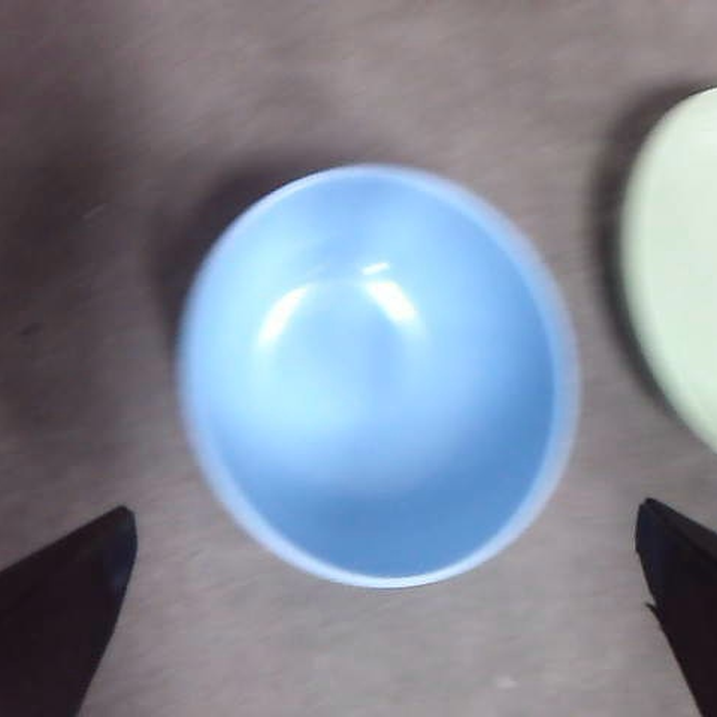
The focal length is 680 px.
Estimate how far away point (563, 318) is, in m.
0.315
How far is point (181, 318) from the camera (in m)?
0.249
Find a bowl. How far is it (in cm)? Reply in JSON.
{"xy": [380, 366], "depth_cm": 27.4}
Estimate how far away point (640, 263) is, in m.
0.321
